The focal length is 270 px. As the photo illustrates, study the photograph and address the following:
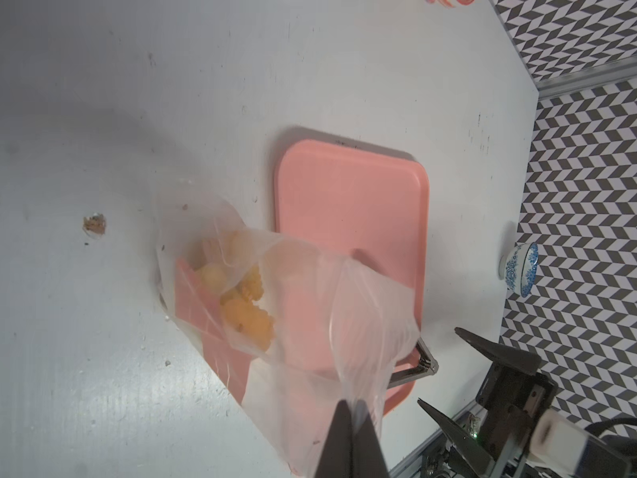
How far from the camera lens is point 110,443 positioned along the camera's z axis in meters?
0.178

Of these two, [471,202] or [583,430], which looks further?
[471,202]

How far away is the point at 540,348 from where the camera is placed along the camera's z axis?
64.5 cm

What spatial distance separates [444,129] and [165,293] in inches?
16.27

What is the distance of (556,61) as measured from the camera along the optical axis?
0.568 m

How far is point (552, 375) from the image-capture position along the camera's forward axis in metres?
0.622

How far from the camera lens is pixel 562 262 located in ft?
2.021

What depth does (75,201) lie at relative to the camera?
161 mm

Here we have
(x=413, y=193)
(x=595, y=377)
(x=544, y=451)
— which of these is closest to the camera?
(x=544, y=451)

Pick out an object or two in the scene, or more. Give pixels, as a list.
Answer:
- resealable bag (368, 314)

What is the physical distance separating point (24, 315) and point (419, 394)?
47.1 centimetres

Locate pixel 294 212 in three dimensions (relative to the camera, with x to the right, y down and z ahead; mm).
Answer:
(-20, -21, 247)

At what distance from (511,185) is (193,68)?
2.253ft

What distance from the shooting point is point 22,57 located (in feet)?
0.484

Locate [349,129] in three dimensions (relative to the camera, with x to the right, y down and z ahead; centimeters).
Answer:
(3.5, -10.6, 28.4)

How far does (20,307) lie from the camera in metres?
0.151

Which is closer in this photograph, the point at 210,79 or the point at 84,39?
the point at 84,39

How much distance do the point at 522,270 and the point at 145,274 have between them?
2.240 ft
